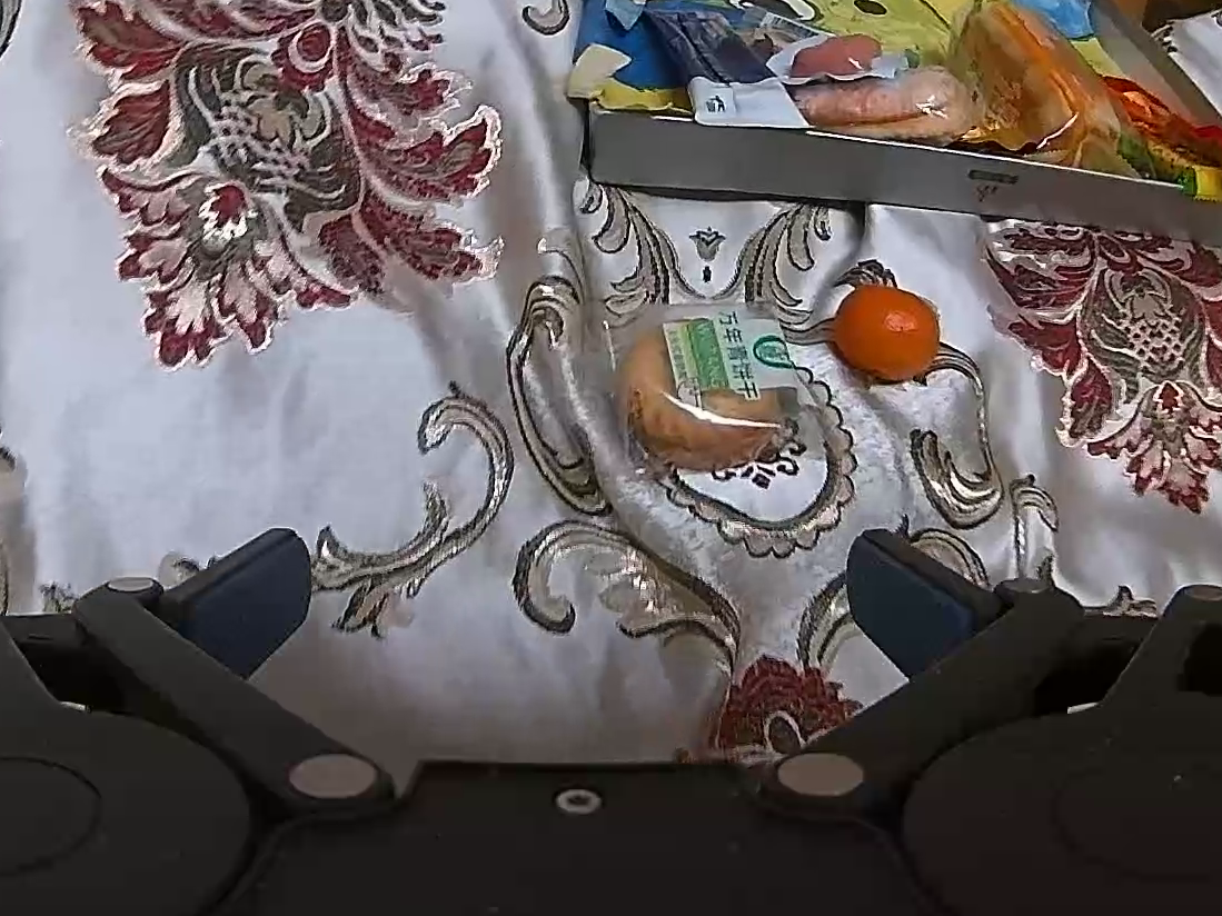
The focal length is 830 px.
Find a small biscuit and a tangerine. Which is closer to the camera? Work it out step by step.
Small biscuit: at (733, 431), depth ≈ 23.5 cm
Tangerine: at (887, 330), depth ≈ 25.8 cm
Comparison: 23.5 < 25.8
Answer: small biscuit
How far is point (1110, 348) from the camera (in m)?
0.287
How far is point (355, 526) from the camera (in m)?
0.214
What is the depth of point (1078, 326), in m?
0.295
